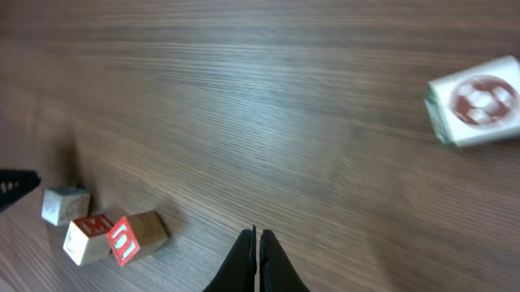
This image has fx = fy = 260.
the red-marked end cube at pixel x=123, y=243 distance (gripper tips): 0.160m
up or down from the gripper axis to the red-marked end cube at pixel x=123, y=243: down
